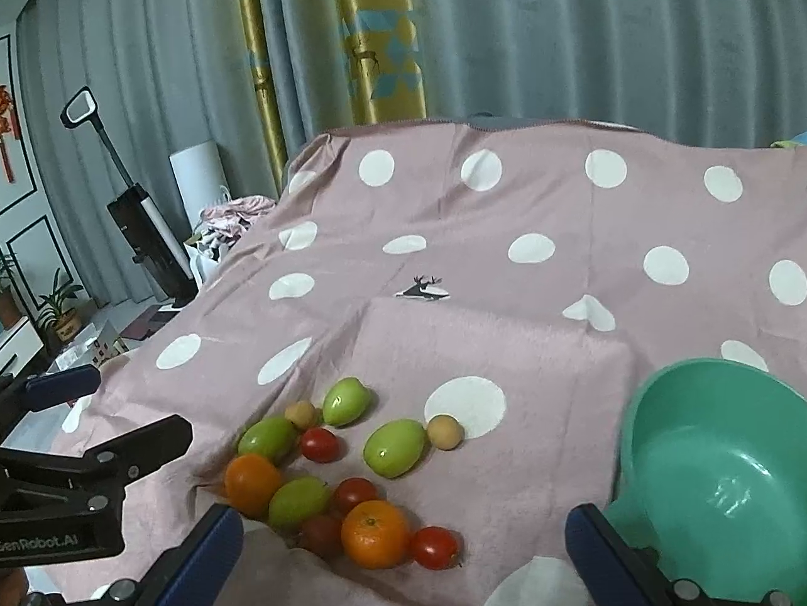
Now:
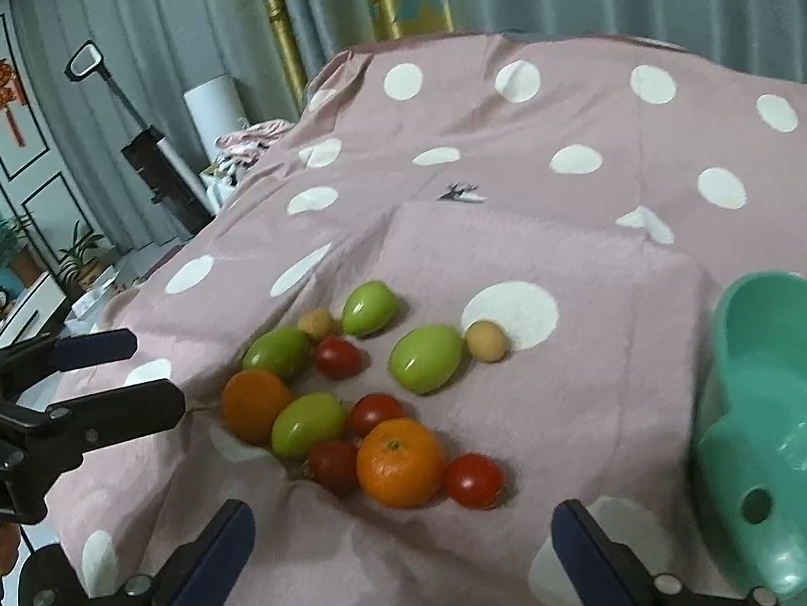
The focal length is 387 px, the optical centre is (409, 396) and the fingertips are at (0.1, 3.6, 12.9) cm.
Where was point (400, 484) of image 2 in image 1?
[376, 550]
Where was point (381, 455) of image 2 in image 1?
[361, 529]
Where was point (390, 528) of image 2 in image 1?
[369, 585]
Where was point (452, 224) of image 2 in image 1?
[416, 323]
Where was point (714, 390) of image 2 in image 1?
[623, 471]
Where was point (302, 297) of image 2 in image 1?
[288, 389]
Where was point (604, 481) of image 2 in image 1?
[538, 544]
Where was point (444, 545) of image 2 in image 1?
[413, 597]
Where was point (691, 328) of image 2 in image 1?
[618, 413]
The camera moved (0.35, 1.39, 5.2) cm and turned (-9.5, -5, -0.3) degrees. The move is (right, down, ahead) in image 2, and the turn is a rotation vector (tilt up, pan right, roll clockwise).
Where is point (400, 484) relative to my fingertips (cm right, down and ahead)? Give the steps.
In image 1: (376, 550)
Lens distortion: too large to triangulate
Depth by eye ≈ 17.1 cm
Right of the camera = (x - centre x) · depth / focal length = (400 - 409) · 17.1 / 387 = -0.4 cm
Down from the camera = (y - centre y) · depth / focal length = (484 - 396) · 17.1 / 387 = 3.9 cm
From the fingertips = (right, down, depth) - fingertips = (-0.4, 3.9, 17.1) - (0.1, 3.6, 12.9) = (-0.5, 0.3, 4.2) cm
Would the fingertips close on that exact spot? no
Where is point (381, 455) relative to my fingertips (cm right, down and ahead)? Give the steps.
In image 1: (361, 529)
Lens distortion: too large to triangulate
Depth by eye ≈ 17.5 cm
Right of the camera = (x - centre x) · depth / focal length = (381 - 409) · 17.5 / 387 = -1.3 cm
Down from the camera = (y - centre y) · depth / focal length = (455 - 396) · 17.5 / 387 = 2.7 cm
From the fingertips = (right, down, depth) - fingertips = (-1.3, 2.7, 17.5) - (0.1, 3.6, 12.9) = (-1.4, -0.9, 4.6) cm
Would the fingertips close on that exact spot? no
